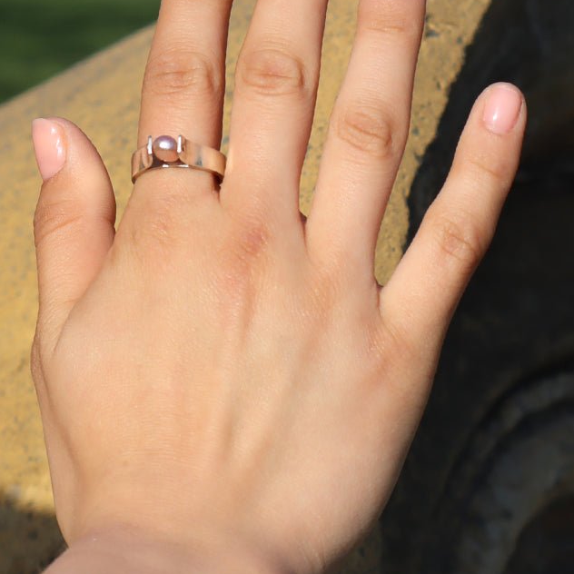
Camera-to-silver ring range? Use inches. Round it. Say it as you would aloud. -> Thirteen inches
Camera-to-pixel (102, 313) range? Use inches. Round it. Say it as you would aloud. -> Twelve inches
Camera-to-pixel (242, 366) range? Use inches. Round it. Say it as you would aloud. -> Twelve inches
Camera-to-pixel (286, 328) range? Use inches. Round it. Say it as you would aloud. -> Twelve inches
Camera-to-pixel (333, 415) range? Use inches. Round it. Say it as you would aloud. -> Twelve inches
